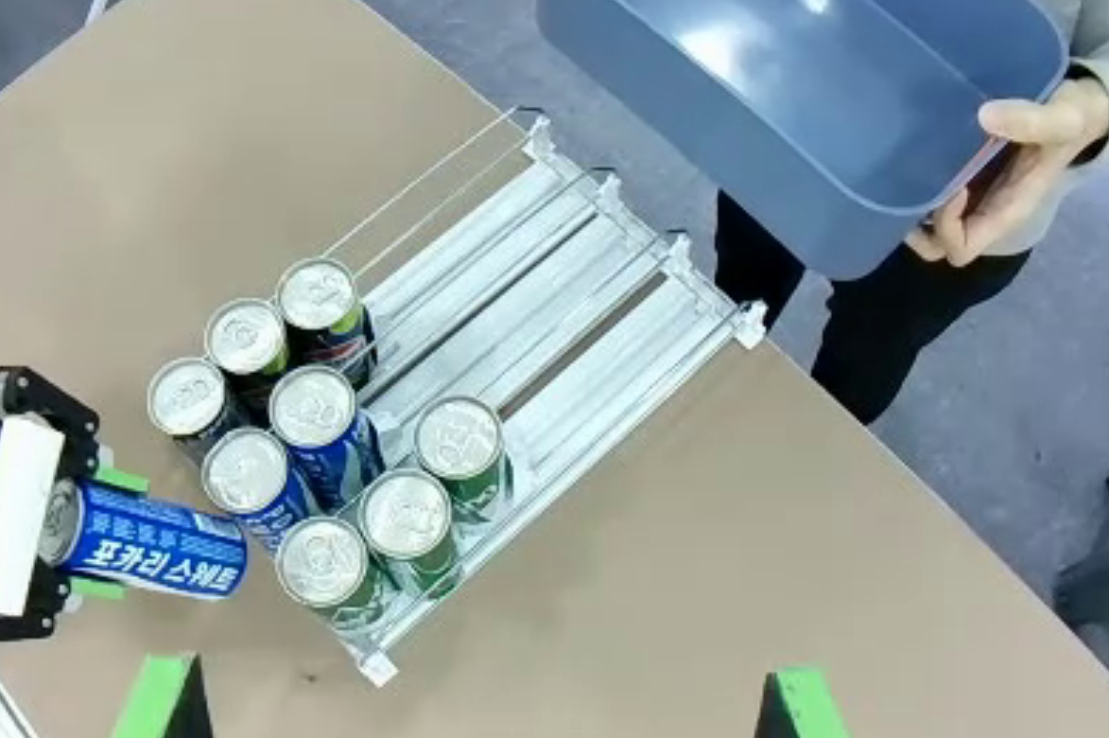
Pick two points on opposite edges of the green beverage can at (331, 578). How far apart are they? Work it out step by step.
Actual size: about 4.7 cm
Opposite edges: (309, 608), (361, 540)
Size in pixels = sqrt((361 - 309)^2 + (608 - 540)^2) = 86 px
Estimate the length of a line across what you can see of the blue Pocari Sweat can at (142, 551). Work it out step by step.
Actual size: about 4.8 cm
Opposite edges: (135, 586), (154, 500)
Size in pixels = sqrt((154 - 135)^2 + (586 - 500)^2) = 88 px
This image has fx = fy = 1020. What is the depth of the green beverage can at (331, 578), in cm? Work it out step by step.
Depth = focal length * actual size / size in pixels = 1020 * 4.7 / 86 = 55.7 cm
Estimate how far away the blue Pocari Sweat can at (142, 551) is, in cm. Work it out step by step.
Depth = focal length * actual size / size in pixels = 1020 * 4.8 / 88 = 55.6 cm
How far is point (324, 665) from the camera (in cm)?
67.7
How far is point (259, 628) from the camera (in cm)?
68.9
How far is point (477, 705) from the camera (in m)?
0.659
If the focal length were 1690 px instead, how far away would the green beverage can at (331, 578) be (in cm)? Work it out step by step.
Depth = focal length * actual size / size in pixels = 1690 * 4.7 / 86 = 92.4 cm
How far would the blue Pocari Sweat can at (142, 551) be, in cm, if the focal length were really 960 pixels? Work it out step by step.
Depth = focal length * actual size / size in pixels = 960 * 4.8 / 88 = 52.4 cm
